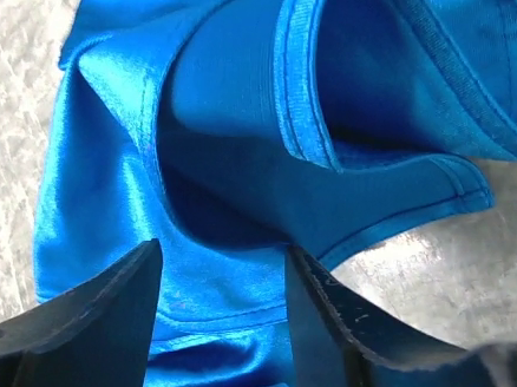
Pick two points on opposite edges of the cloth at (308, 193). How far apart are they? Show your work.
True size ≈ 16.0 cm
Endpoints: (40, 193), (491, 193)
Size in pixels = 491 - 40 = 451 px
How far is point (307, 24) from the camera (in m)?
0.079
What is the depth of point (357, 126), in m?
0.116
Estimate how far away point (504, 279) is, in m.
0.157
